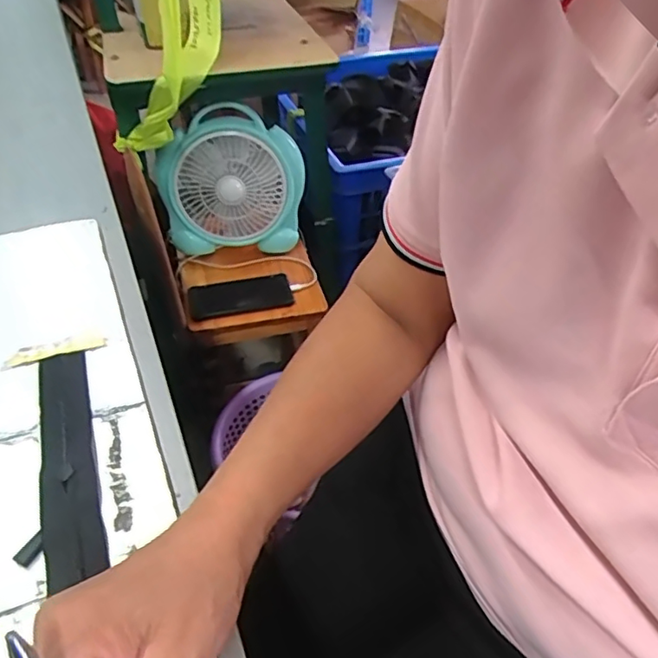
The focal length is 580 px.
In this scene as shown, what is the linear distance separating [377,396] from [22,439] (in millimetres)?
227

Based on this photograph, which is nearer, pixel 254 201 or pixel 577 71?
pixel 577 71

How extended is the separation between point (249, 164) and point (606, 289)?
81.0cm

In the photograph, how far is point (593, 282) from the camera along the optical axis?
0.779 ft

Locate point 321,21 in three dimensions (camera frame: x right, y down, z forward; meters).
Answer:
(-0.020, -0.844, 1.596)

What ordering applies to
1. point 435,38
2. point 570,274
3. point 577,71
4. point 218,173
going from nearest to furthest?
point 577,71 → point 570,274 → point 218,173 → point 435,38

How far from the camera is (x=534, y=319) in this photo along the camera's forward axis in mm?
265

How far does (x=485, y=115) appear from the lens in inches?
9.77

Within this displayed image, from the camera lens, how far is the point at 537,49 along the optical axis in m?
0.23

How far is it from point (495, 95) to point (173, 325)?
0.94 m

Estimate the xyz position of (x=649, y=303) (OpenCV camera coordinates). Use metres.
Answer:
(0.116, -0.009, 0.211)

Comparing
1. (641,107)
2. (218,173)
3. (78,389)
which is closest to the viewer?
(641,107)

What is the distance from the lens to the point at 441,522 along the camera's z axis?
0.38 m

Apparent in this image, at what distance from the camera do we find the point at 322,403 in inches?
13.51

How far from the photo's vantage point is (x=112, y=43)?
90.1cm

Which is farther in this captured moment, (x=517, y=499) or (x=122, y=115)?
(x=122, y=115)

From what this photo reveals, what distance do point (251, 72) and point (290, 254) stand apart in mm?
317

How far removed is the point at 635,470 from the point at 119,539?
263 mm

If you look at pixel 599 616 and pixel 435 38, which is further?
pixel 435 38

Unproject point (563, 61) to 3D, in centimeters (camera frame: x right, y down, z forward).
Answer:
(9.0, -10.3, 22.3)

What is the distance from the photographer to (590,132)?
219mm

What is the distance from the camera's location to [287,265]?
3.286ft

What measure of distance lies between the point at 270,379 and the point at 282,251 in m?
0.23
